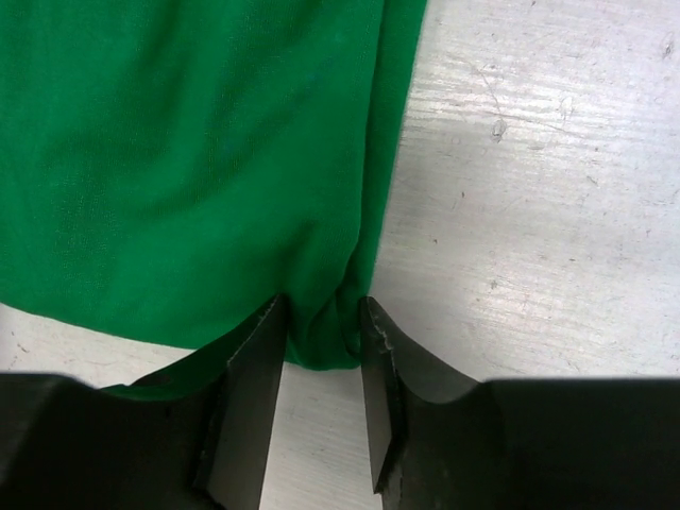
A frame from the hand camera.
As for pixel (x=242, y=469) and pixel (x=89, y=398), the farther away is pixel (x=242, y=469).
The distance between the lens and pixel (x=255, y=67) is 128 mm.
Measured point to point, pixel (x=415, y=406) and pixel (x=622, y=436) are 23 mm apart.
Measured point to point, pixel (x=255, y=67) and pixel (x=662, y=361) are 159 mm apart.
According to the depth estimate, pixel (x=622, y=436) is 32 mm from the camera.
